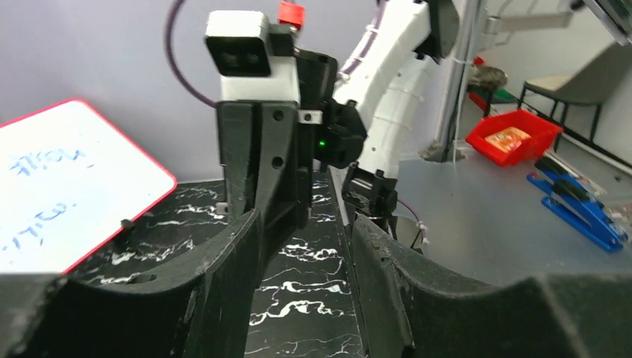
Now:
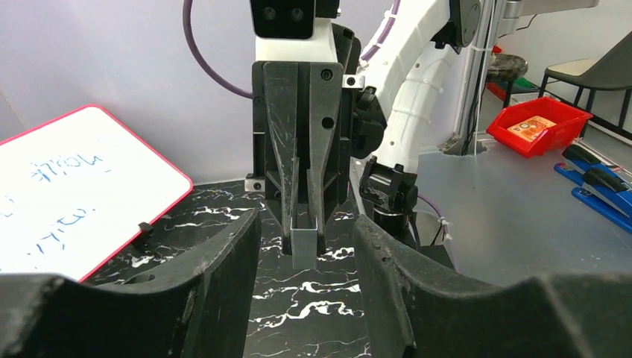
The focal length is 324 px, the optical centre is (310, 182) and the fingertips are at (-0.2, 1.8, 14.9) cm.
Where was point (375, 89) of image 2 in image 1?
[356, 102]
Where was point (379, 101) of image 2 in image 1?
[360, 114]
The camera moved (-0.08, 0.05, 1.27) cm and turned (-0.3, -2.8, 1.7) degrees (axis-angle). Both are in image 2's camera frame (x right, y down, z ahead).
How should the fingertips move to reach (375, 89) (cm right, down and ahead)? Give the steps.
Same point in image 1: (356, 102)
Lens distortion: small
Without the rotation = (356, 102) rotated by (0.3, 2.8, -1.7) degrees = (370, 98)
Shift in y = 98 - 89 = 9 px, too small to triangulate
Depth by eye: about 36.3 cm
Right of the camera = (x - centre x) * depth / focal length = (375 - 310) * 36.3 / 324 = 7.3 cm
Down from the camera = (y - centre y) * depth / focal length = (89 - 182) * 36.3 / 324 = -10.4 cm
Offset = (right, down, depth) - fingertips = (7.3, -10.4, 36.3) - (-0.2, 1.8, 14.9) = (7.5, -12.2, 21.4) cm
Would closing now pinch that exact spot? no
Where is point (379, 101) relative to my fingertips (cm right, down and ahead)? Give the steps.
Same point in image 1: (360, 114)
Lens distortion: small
Without the rotation = (360, 114) rotated by (0.3, 2.8, -1.7) degrees = (374, 110)
Shift in y = 110 - 101 = 9 px, too small to triangulate
Depth by eye: about 36.6 cm
Right of the camera = (x - centre x) * depth / focal length = (379 - 310) * 36.6 / 324 = 7.8 cm
Down from the camera = (y - centre y) * depth / focal length = (101 - 182) * 36.6 / 324 = -9.2 cm
Offset = (right, down, depth) - fingertips = (7.8, -9.2, 36.6) - (-0.2, 1.8, 14.9) = (8.0, -11.0, 21.7) cm
Would closing now pinch that exact spot? no
